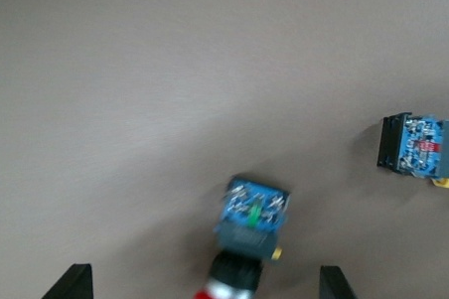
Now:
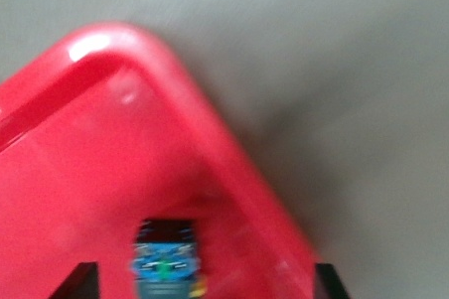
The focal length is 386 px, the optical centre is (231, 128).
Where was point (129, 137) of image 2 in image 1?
out of view
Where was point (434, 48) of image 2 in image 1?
out of view
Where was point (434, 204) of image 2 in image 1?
out of view
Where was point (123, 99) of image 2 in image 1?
out of view
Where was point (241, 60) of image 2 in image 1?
out of view
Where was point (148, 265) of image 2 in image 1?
moved
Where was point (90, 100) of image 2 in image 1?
out of view
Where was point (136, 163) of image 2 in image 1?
out of view
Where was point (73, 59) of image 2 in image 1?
out of view
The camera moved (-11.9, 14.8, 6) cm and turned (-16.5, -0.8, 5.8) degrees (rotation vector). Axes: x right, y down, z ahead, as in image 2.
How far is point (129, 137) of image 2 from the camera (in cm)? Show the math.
Match in image 1: out of view, so can't triangulate
Depth ≈ 22.0 cm
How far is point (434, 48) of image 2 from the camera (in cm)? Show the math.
Match in image 1: out of view, so can't triangulate
Depth ≈ 21.7 cm
